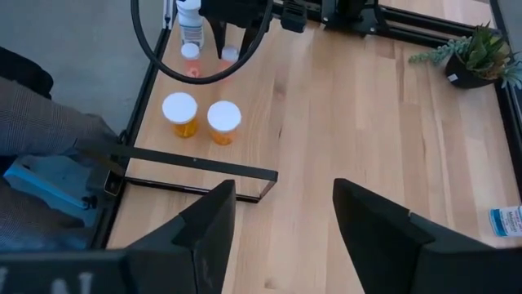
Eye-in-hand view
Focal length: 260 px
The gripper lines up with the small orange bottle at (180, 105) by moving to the left.
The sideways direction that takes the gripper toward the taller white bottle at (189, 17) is left.
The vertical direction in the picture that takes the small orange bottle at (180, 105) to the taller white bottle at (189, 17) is up.
